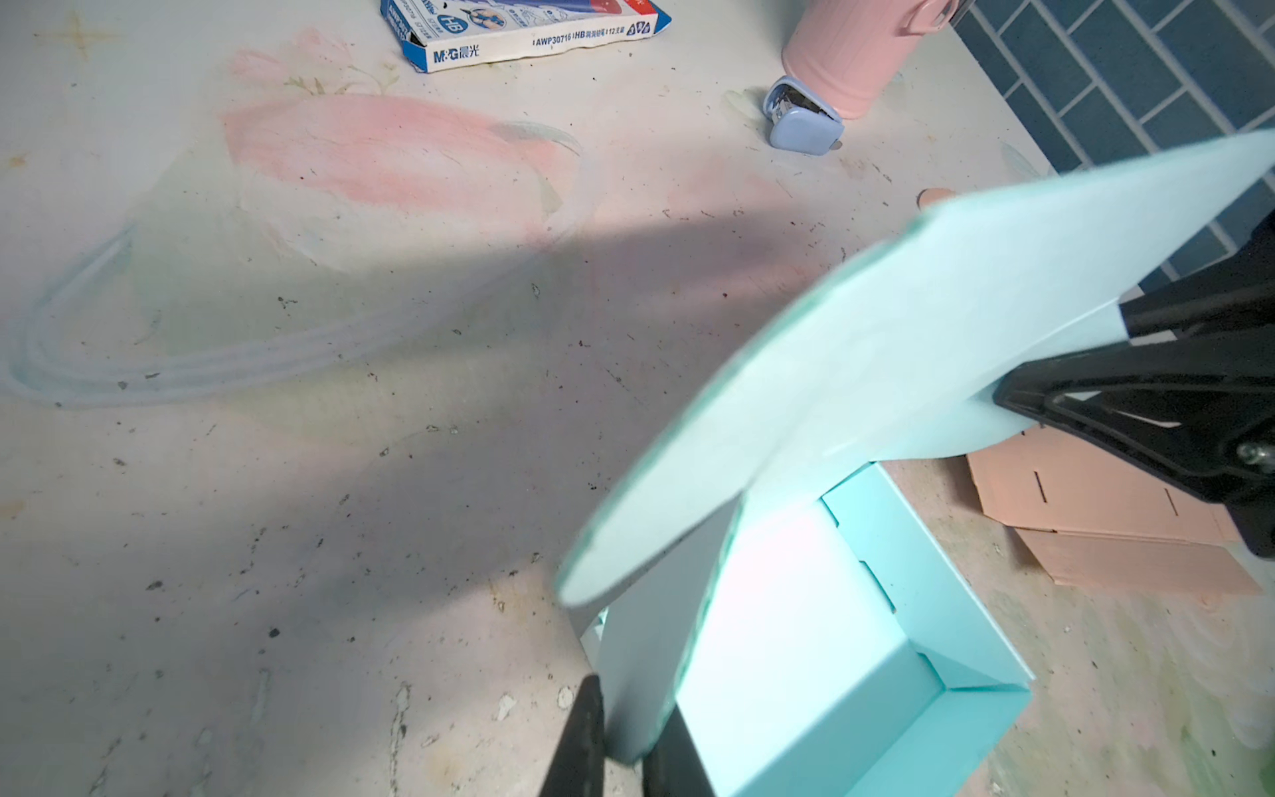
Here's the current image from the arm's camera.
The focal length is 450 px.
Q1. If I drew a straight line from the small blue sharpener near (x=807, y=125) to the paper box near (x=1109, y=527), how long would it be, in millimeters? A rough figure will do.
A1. approximately 345 mm

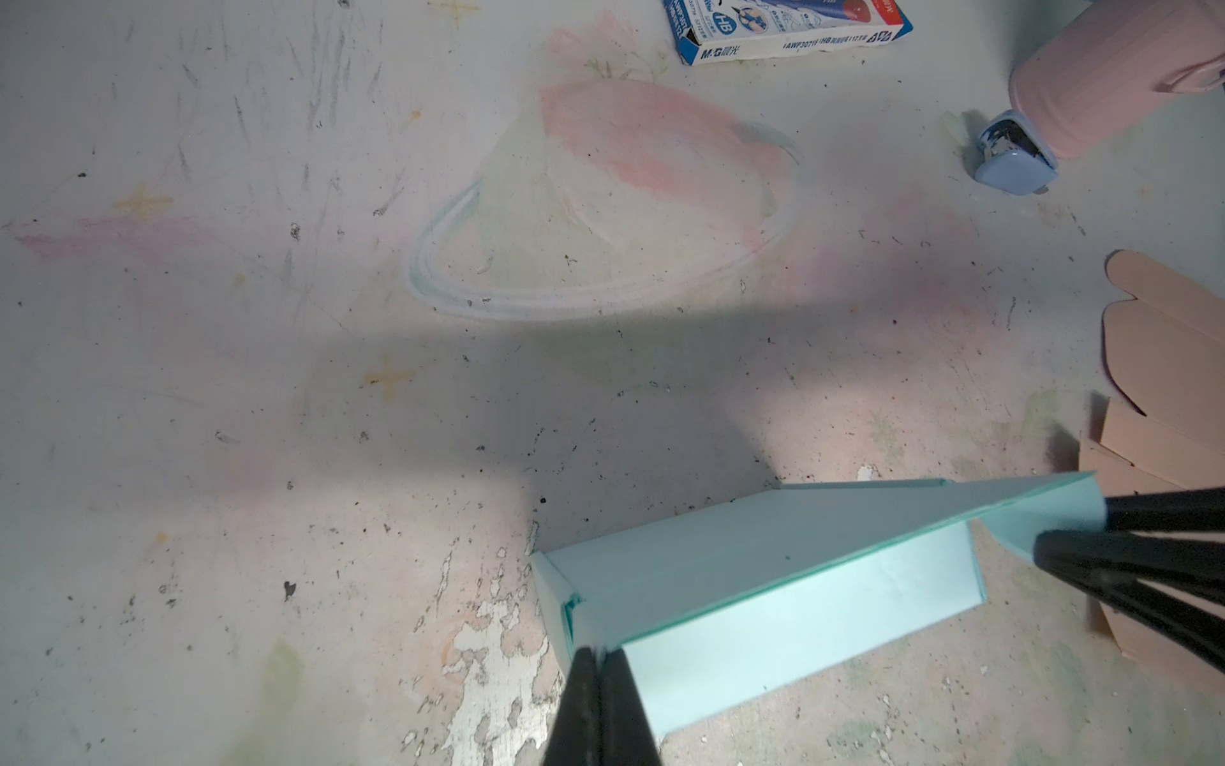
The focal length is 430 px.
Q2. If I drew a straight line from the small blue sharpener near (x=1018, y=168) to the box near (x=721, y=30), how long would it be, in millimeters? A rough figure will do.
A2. approximately 250 mm

